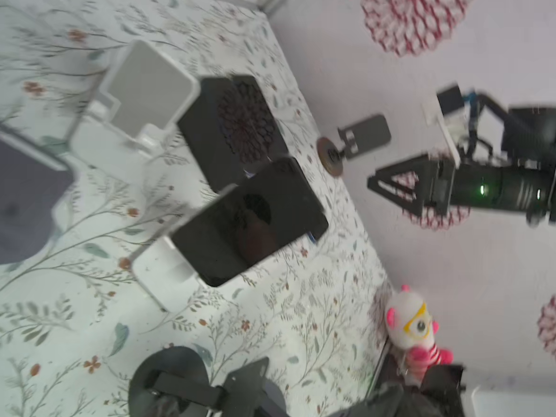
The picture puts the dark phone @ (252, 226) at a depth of 30.2 cm.
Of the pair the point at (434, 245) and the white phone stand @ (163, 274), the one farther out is the point at (434, 245).
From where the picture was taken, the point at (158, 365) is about 30.3 cm away.
